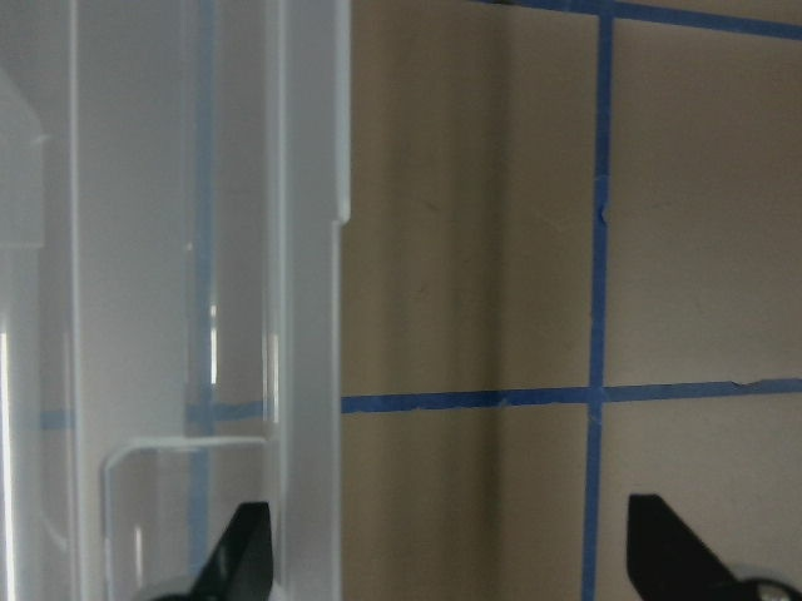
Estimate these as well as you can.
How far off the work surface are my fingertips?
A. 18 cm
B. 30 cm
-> A. 18 cm
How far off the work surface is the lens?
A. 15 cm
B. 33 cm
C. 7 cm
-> B. 33 cm
